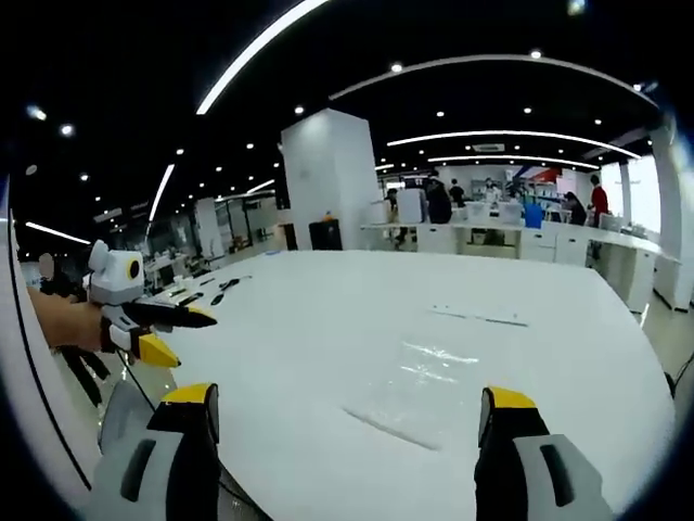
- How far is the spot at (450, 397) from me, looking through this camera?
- 12.0in
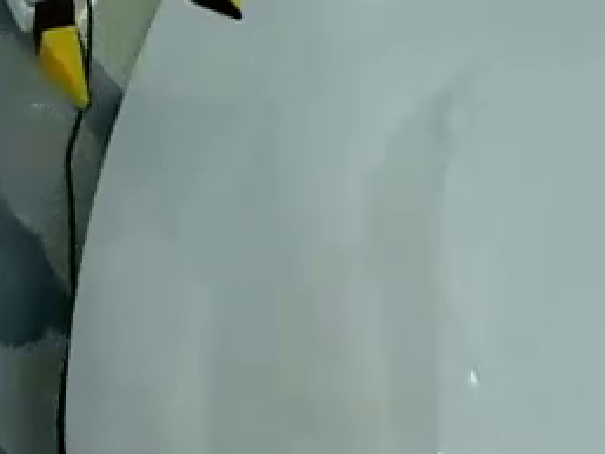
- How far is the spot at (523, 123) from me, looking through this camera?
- 17.5in
